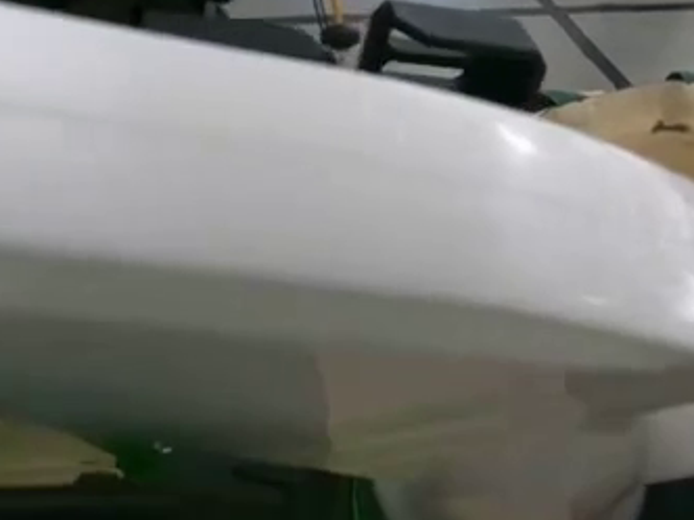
Input: What distance is there between pixel [626, 5] and pixel [638, 120] (centimetres)? No need to be exact. Format: JSON
Output: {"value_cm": 282}
Input: Tell which is farther away: pixel [638, 120] or pixel [458, 483]. Format: JSON
Output: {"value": "pixel [638, 120]"}
Input: pixel [333, 483] further than 6 centimetres from cam
Format: JSON
Output: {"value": true}
Input: What's the range from the camera to pixel [626, 5] (centimetres)? No need to be exact. Format: JSON
Output: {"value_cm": 282}
Input: Need depth of pixel [492, 516] from the camera. (in centimetres) No need to be exact. Format: JSON
Output: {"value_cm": 6}
Input: Can you see whether pixel [651, 115] or pixel [368, 402] is farther from the camera? Format: JSON
Output: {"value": "pixel [651, 115]"}
Input: Estimate the real-world distance between pixel [458, 483] and pixel [651, 115]. (in centimetres) No need to be exact. Format: JSON
Output: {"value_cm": 40}
Input: In three-dimensional space, how far apart are pixel [492, 516] and pixel [333, 483] (centimetres)? No need to be exact. Format: JSON
Output: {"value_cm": 2}
